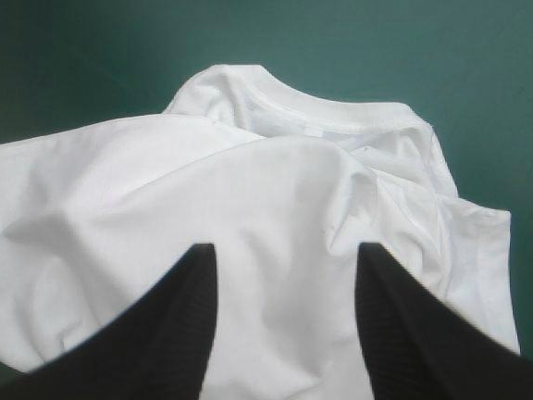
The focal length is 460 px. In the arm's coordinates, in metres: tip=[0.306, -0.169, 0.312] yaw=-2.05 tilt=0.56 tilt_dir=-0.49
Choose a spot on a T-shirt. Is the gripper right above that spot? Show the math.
T-shirt: pixel (280, 175)
Where the gripper would land: (288, 257)
Offset right in the image ~ -0.005 m
Offset up in the image ~ 0.061 m
Image right, in the arm's axes = (cos(yaw), sin(yaw)) = (cos(-2.05), sin(-2.05)) = (-0.461, -0.887)
Image up, in the arm's axes = (-sin(yaw), cos(yaw)) = (0.887, -0.461)
Move = offset right * image right + offset up * image up = -0.005 * (-0.461, -0.887) + 0.061 * (0.887, -0.461) = (0.056, -0.024) m
New position = tip + move = (0.306, -0.169) + (0.056, -0.024) = (0.362, -0.193) m
Distance to move = sqrt(0.056**2 + (-0.024)**2) = 0.061 m
Lined up (within 0.02 m)? 0.061 >= 0.02, so no
